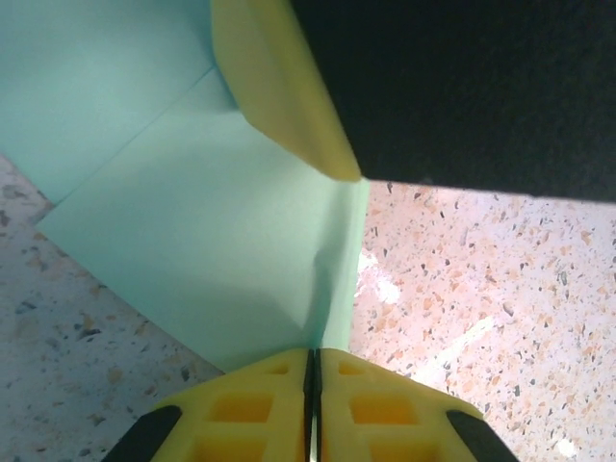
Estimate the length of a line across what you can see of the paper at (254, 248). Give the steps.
True size ≈ 6.6 cm
Edges: (123, 150), (351, 320)
Size in pixels = √((351 − 123)² + (320 − 150)²) = 284 px
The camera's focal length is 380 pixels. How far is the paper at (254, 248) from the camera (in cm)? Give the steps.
Distance = focal length × true size / size in pixels = 380 × 6.6 / 284 = 8.8 cm
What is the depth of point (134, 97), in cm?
7.4
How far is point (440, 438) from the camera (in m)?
0.054
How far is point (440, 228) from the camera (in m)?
0.106
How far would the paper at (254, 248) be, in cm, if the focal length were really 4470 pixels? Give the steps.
Distance = focal length × true size / size in pixels = 4470 × 6.6 / 284 = 103.9 cm
